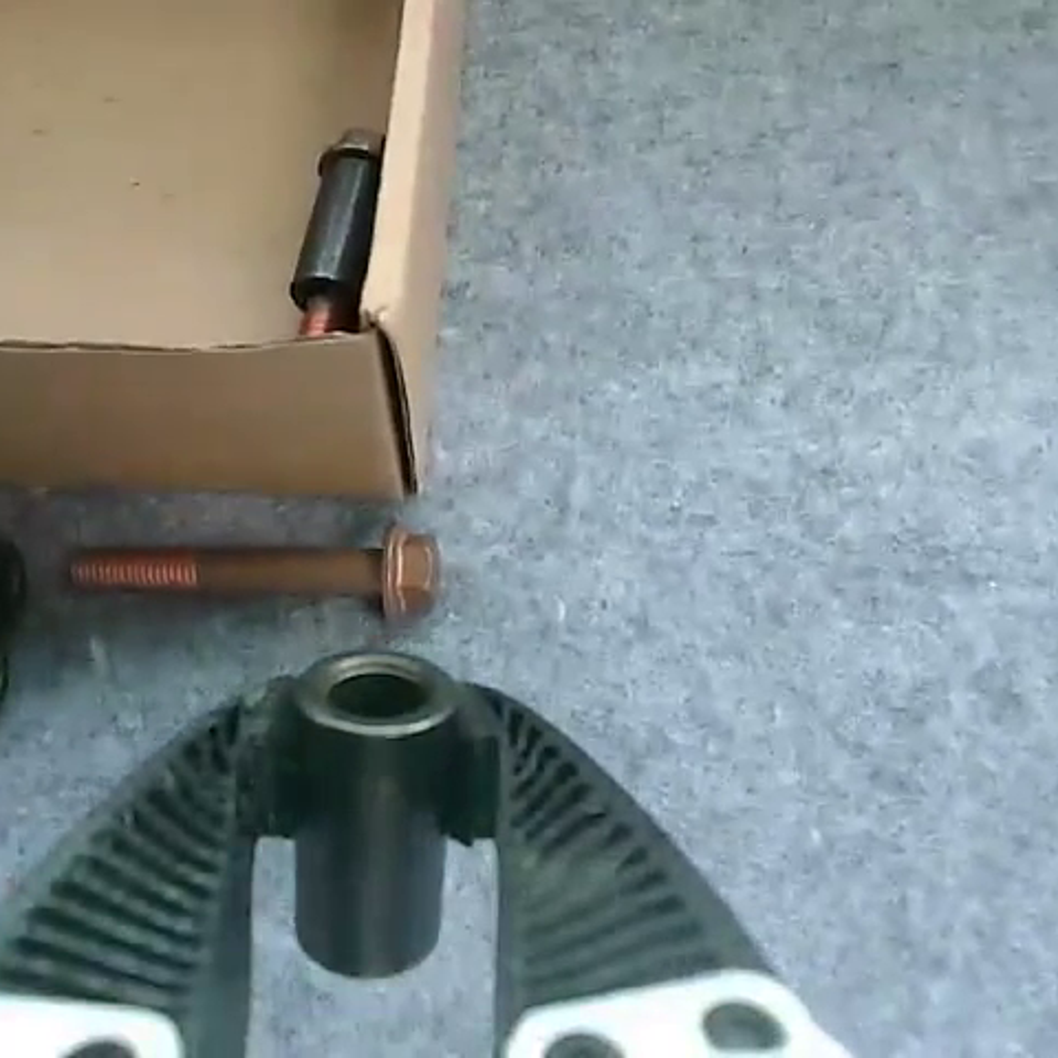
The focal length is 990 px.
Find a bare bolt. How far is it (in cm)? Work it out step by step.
Pixel: (252, 574)
Opposite edges: (71, 574), (437, 574)
Apparent size = 437 − 71 = 366 px
Actual size ≈ 7.3 cm
Depth = focal length × actual size / apparent size = 990 × 7.3 / 366 = 19.7 cm
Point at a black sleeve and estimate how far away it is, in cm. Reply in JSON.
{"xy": [355, 849], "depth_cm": 11.3}
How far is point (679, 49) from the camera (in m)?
0.264
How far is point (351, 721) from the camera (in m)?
0.109
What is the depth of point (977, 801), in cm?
18.6
